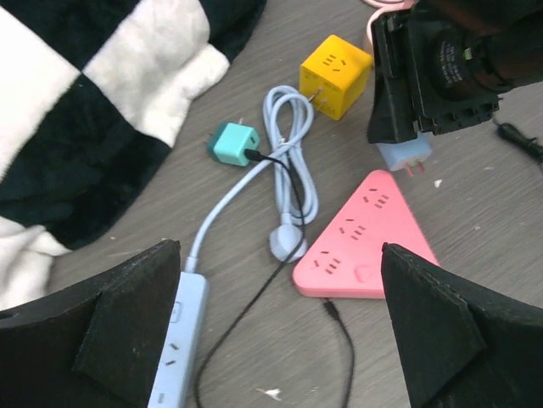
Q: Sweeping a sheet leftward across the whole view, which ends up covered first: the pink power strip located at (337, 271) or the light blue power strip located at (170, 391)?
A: The pink power strip
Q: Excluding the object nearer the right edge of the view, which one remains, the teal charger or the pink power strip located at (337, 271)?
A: The teal charger
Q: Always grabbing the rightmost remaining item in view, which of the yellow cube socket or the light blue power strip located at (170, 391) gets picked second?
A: The light blue power strip
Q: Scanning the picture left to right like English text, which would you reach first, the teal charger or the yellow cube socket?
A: The teal charger
